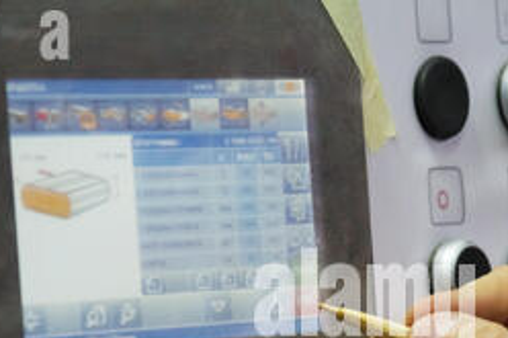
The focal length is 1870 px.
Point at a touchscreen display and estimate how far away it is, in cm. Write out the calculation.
Location: (154, 207)
Endpoints: (19, 261), (306, 142)
Size in pixels = sqrt((306 - 19)^2 + (261 - 142)^2) = 311 px
Physical size ≈ 10.5 cm
Distance from the camera = focal length * physical size / size in pixels = 1870 * 10.5 / 311 = 63.1 cm
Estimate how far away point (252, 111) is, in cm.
65.5
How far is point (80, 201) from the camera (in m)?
0.620
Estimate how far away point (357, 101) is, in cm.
67.7
